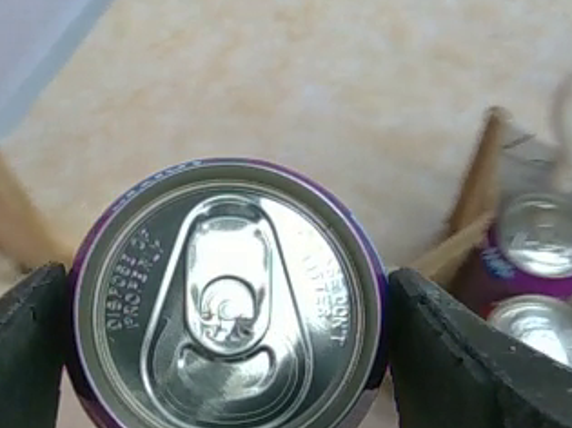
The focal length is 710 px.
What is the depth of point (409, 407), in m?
0.125
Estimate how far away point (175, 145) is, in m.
0.598
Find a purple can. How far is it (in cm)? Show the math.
Location: (227, 361)
Endpoints: (73, 325), (382, 325)
Size in the image = 382 − 73 = 309 px
True size ≈ 5.5 cm
Depth = focal length × true size ÷ size in the image = 710 × 5.5 ÷ 309 = 12.6 cm
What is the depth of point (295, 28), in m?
0.653
